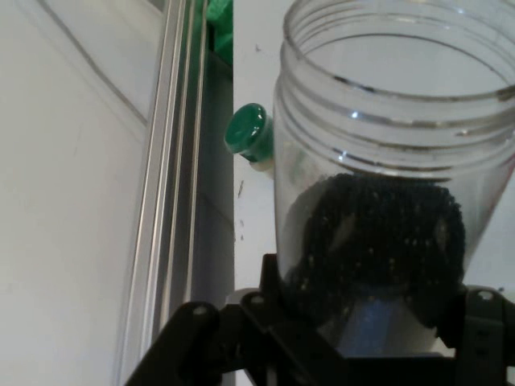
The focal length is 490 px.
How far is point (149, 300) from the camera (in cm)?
50.7
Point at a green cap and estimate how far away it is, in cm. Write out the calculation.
Position in the image: (249, 136)
Endpoints: (249, 104), (249, 161)
Size in the image = 161 - 104 = 57 px
Actual size ≈ 3.9 cm
Distance from the camera = focal length · actual size / size in the image = 490 · 3.9 / 57 = 33.5 cm
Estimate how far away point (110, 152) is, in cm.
65.3
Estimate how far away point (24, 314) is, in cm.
48.3
